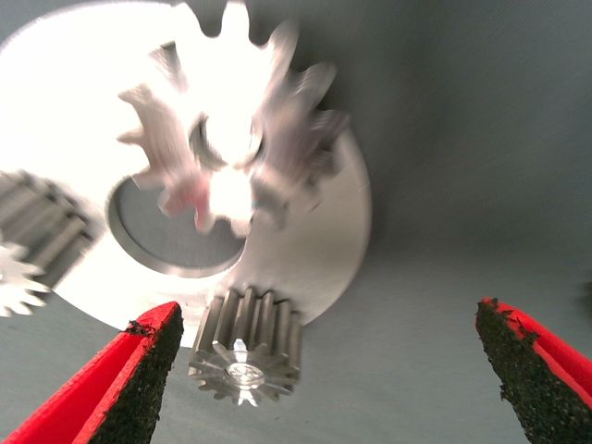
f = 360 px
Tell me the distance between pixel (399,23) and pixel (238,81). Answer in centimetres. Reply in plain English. About 5.3 cm apart.
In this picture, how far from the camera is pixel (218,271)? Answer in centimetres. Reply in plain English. About 14.1 cm.
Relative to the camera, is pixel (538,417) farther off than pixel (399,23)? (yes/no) No
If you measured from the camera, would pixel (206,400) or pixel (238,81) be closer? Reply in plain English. Pixel (238,81) is closer to the camera.
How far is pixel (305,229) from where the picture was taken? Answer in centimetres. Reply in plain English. Looks like 12.9 cm.
